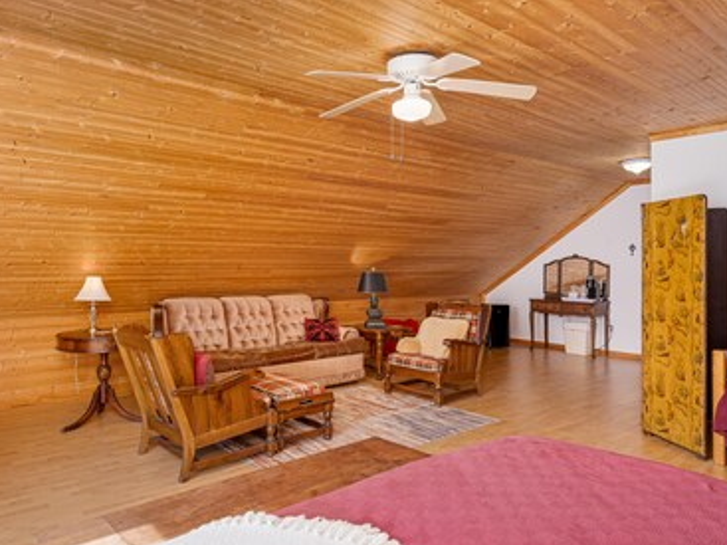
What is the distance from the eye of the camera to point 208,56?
10.8 ft

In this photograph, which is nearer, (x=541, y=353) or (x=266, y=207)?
(x=266, y=207)

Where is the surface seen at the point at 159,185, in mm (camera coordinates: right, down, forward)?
(-1699, -724, 4524)

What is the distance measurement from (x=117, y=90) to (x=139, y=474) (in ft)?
8.31

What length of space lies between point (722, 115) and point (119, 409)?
226 inches

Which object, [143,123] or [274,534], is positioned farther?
[143,123]

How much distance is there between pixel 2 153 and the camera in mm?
3576

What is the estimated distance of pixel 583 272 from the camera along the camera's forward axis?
902cm

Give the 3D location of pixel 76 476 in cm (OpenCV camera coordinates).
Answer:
(-191, 135, 361)

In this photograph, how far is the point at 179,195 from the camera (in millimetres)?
4737

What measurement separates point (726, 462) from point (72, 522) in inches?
171

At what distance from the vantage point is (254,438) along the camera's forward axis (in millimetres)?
4443

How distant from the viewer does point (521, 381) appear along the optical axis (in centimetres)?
696

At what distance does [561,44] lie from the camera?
3.33 m

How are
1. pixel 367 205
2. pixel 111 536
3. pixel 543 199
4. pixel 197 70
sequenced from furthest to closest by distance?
pixel 543 199, pixel 367 205, pixel 197 70, pixel 111 536

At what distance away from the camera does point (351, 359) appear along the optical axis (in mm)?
6578

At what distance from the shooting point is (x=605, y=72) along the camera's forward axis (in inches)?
151

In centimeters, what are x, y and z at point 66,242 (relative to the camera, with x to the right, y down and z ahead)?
(-258, -26, 465)

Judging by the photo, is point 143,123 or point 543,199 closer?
point 143,123

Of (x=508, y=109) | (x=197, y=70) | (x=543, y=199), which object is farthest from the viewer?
(x=543, y=199)

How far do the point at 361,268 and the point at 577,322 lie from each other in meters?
3.55

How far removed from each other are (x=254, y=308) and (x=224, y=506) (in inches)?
135

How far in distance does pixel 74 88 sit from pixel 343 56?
1676 mm
